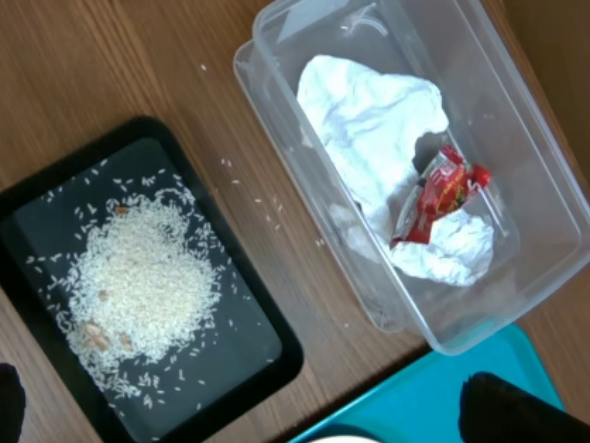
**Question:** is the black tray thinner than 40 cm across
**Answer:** Yes.

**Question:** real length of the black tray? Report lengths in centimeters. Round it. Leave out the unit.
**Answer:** 29

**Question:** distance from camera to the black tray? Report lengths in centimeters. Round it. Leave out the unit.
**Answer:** 41

